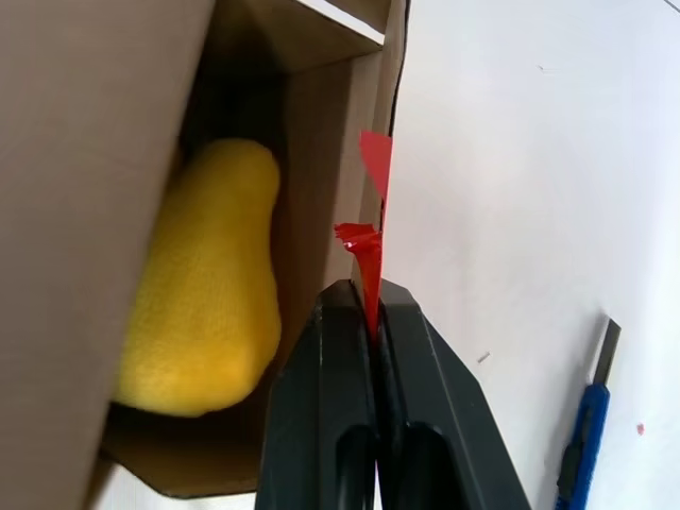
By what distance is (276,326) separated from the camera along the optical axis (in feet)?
0.41

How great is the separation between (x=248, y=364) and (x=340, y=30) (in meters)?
0.10

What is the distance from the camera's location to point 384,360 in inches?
2.59

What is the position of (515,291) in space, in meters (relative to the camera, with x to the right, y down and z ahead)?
(0.096, 0.020, 0.216)

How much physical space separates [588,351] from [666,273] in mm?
68

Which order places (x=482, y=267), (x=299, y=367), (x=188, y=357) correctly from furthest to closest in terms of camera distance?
(x=482, y=267) > (x=188, y=357) > (x=299, y=367)

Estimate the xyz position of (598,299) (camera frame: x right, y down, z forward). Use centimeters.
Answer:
(14.5, 2.5, 22.4)

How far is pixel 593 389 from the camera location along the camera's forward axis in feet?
0.69

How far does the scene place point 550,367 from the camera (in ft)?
0.71

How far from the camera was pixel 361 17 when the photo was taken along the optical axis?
0.12m

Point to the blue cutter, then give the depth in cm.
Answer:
[584, 430], 20.1 cm

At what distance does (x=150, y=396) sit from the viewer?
4.07 inches

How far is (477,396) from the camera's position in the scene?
6.3 cm

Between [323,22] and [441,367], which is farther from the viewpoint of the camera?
[323,22]

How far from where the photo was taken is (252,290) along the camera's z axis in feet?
0.39

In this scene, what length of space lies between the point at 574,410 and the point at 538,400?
2.2 cm

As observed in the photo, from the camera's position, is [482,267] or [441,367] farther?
[482,267]
